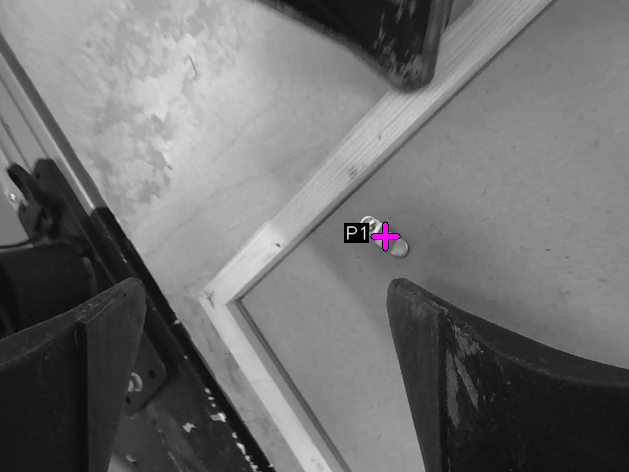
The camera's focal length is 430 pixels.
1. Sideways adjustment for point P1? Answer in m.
0.047m to the right.
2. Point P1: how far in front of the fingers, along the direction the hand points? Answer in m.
Approx. 0.027m.
